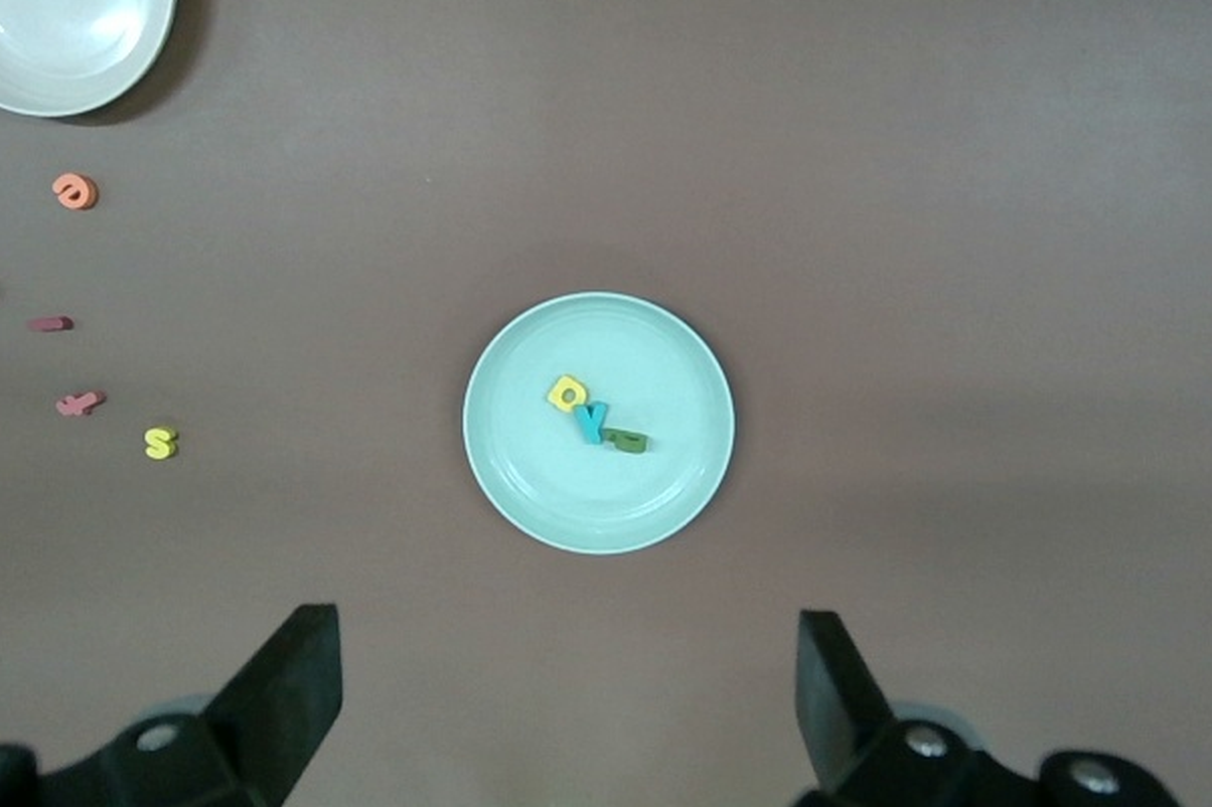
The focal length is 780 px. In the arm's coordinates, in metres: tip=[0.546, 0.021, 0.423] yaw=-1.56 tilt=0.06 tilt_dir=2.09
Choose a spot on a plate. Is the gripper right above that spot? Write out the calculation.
Plate: pixel (592, 500)
Going straight down, the gripper lands at: (634, 343)
Error right in the image ~ -0.034 m
Error up in the image ~ -0.124 m
Image right, in the arm's axes = (cos(yaw), sin(yaw)) = (cos(-1.56), sin(-1.56)) = (0.011, -1.000)
Image up, in the arm's axes = (-sin(yaw), cos(yaw)) = (1.000, 0.011)
Move = error right * image right + error up * image up = -0.034 * (0.011, -1.000) + (-0.124) * (1.000, 0.011) = (-0.124, 0.033) m
Goal = tip + move = (0.546, 0.021) + (-0.124, 0.033) = (0.422, 0.054) m
Distance to move = sqrt((-0.124)**2 + 0.033**2) = 0.128 m
Lined up (within 0.02 m)? 0.128 >= 0.02, so no
